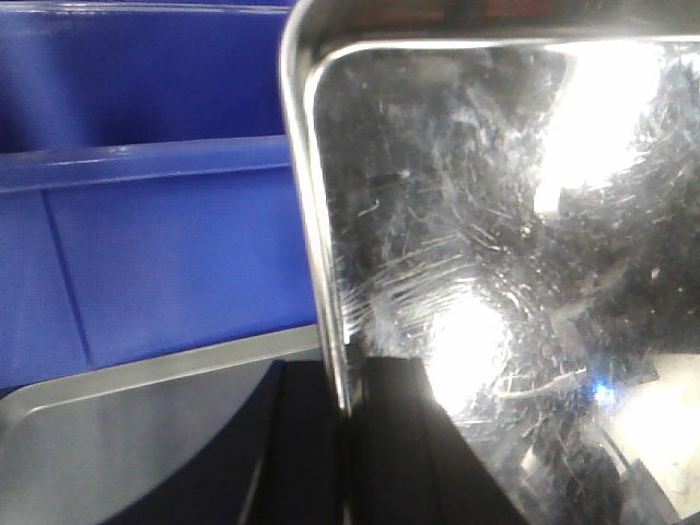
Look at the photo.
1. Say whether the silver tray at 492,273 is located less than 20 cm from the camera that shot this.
yes
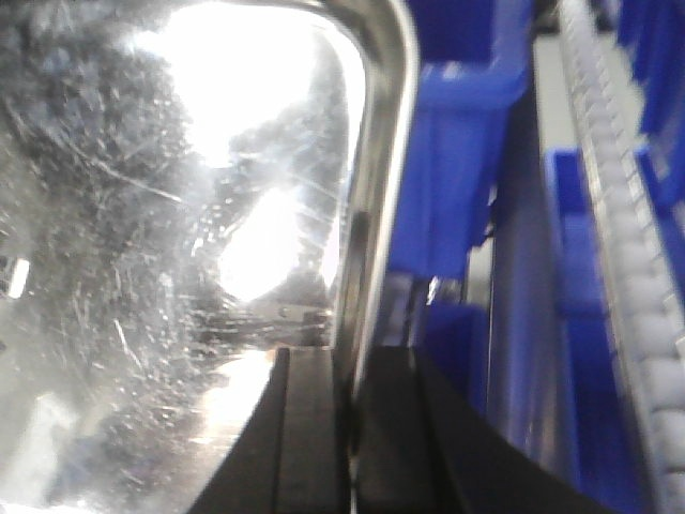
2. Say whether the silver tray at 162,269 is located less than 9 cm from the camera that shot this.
no
